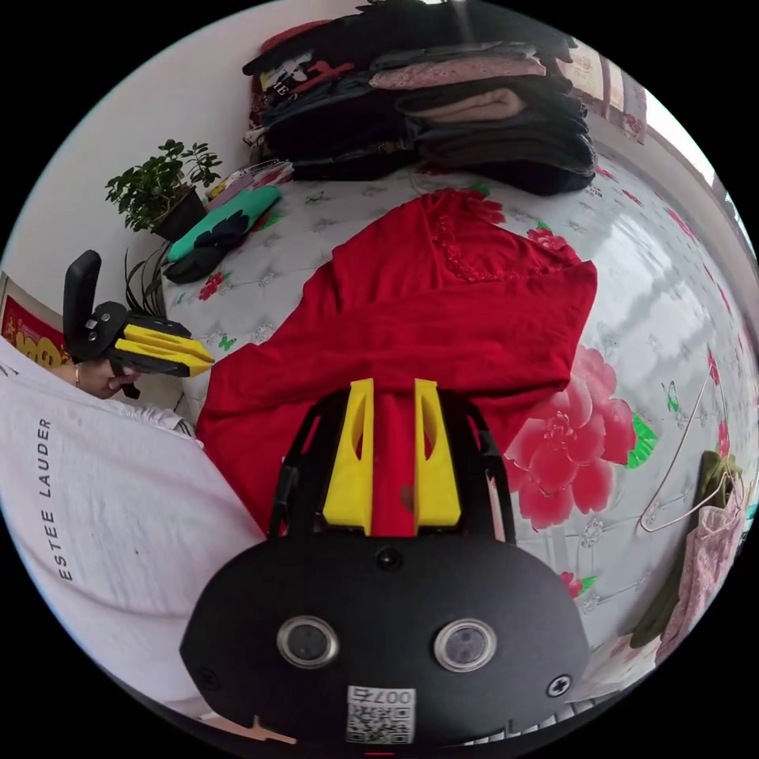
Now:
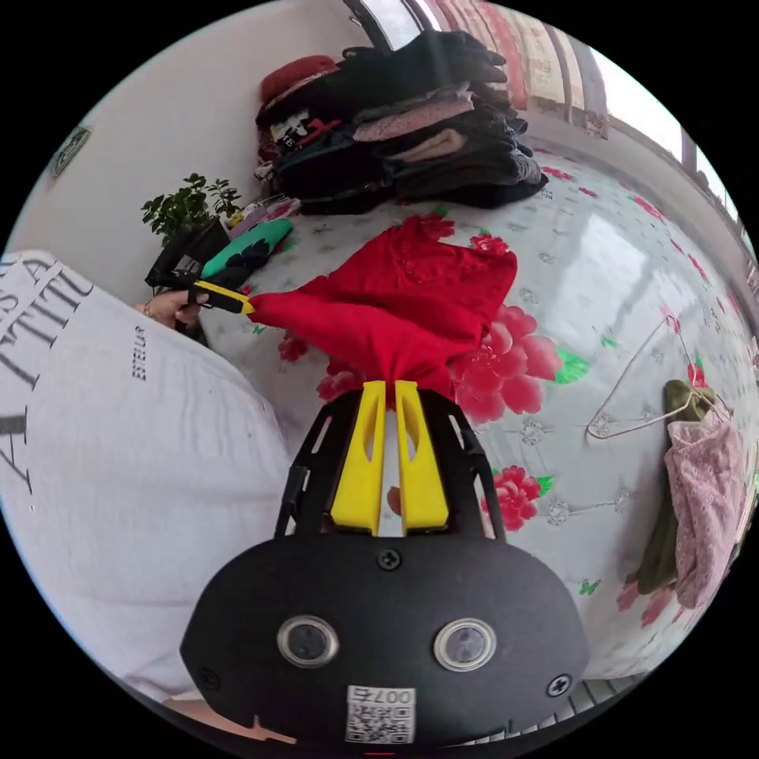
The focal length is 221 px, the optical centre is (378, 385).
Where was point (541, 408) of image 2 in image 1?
[608, 499]
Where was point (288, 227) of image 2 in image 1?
[275, 196]
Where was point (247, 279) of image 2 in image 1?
[219, 264]
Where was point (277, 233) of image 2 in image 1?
[259, 203]
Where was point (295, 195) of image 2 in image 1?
[286, 157]
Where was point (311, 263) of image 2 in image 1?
[301, 243]
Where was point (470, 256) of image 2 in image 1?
[538, 254]
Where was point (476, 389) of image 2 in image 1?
[544, 479]
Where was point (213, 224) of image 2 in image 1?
[185, 195]
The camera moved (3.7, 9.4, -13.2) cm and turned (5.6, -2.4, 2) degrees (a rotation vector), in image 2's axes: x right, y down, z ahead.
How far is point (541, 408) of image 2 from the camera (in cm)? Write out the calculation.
Match in image 1: (608, 499)
Lens distortion: too large to triangulate
Estimated depth ≈ 24.6 cm
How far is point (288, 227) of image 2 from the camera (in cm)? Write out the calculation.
Match in image 1: (275, 196)
Lens distortion: too large to triangulate
Estimated depth ≈ 59.7 cm
